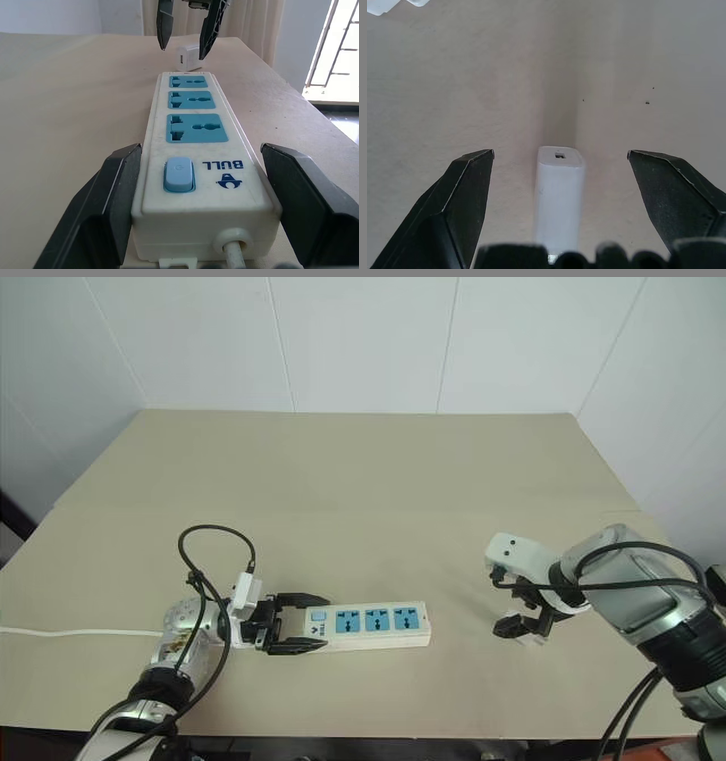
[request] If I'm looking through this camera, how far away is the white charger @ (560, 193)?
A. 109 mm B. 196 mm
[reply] A.
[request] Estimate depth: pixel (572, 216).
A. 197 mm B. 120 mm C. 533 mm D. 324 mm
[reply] B.
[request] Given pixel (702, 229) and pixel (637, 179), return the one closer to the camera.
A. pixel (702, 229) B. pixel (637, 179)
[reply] A.
